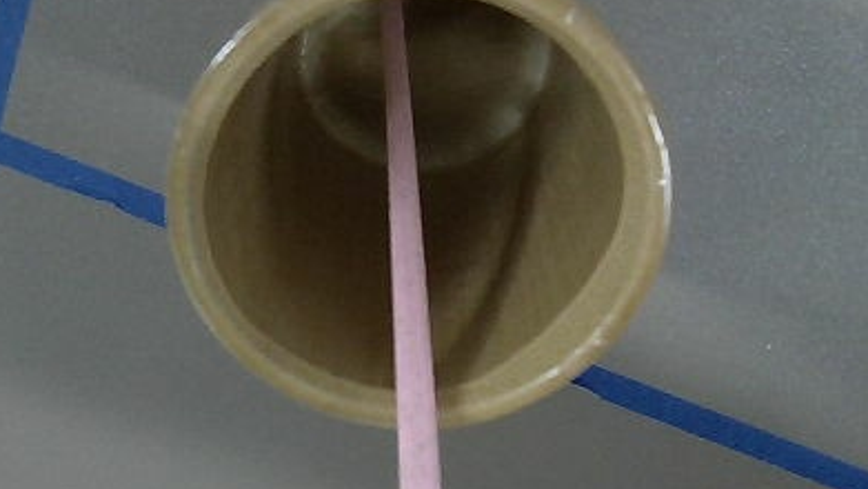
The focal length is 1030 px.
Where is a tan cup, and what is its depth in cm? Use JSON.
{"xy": [493, 125], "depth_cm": 27.9}
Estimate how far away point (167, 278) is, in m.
0.32
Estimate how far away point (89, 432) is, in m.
0.34
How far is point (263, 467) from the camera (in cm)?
34.3
